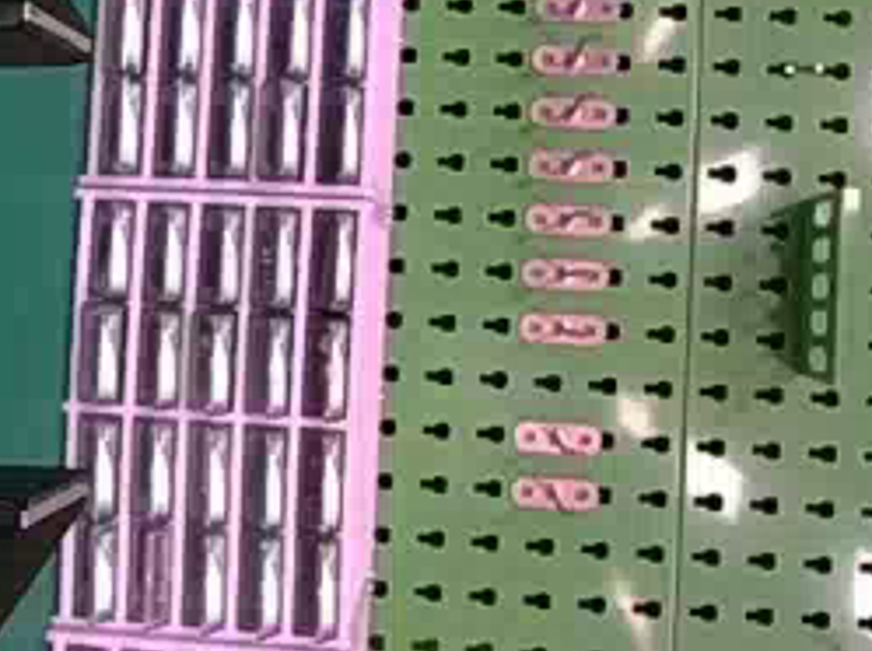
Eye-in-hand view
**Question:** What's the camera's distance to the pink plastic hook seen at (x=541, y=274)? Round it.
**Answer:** 69 centimetres

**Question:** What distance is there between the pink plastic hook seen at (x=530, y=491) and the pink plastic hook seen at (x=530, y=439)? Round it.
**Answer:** 5 centimetres

